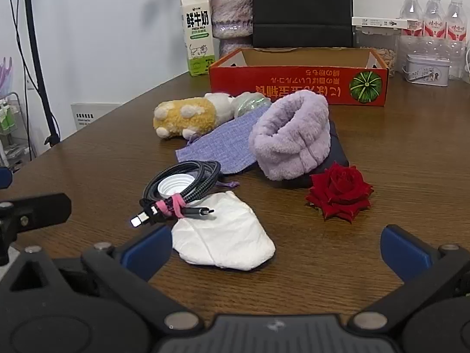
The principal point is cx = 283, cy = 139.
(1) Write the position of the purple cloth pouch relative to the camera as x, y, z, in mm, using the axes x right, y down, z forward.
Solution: (-65, -6, 404)
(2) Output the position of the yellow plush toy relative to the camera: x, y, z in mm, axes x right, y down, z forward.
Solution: (-127, -47, 425)
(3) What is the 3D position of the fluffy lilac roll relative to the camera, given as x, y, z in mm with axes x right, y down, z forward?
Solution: (14, -16, 296)
